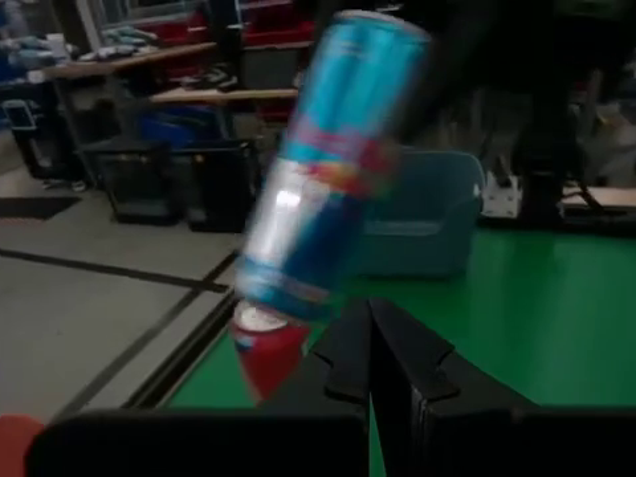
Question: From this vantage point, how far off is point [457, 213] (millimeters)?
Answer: 501mm

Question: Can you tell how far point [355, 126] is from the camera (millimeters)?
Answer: 184mm

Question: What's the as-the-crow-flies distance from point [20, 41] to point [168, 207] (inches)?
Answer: 75.0in

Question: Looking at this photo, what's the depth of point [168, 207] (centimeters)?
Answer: 288.2cm

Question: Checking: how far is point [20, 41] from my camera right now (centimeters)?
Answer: 332.2cm

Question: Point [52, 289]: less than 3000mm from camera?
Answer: yes

